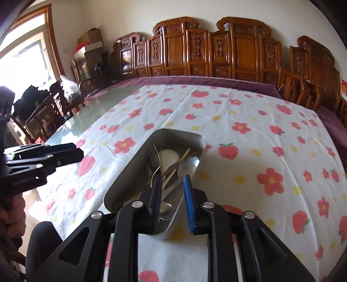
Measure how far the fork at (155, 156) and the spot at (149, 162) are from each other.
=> 2.0 centimetres.
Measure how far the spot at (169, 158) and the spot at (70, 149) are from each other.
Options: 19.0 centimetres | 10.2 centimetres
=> 19.0 centimetres
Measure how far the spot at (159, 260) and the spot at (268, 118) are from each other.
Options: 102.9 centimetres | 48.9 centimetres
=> 48.9 centimetres
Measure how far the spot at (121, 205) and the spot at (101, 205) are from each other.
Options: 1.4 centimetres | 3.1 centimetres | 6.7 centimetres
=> 6.7 centimetres
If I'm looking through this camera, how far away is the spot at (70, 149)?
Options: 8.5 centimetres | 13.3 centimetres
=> 13.3 centimetres
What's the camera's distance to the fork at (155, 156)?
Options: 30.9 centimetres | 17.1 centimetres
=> 30.9 centimetres
